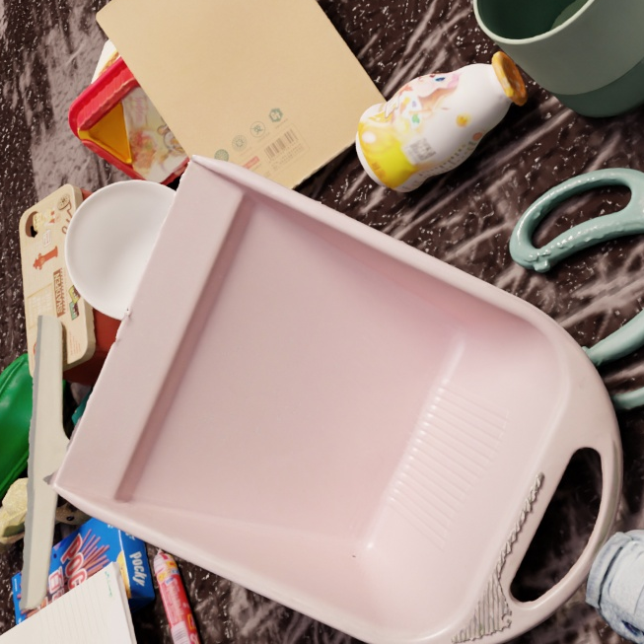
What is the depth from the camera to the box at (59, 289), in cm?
83.4
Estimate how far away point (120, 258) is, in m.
0.741
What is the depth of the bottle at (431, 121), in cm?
58.8
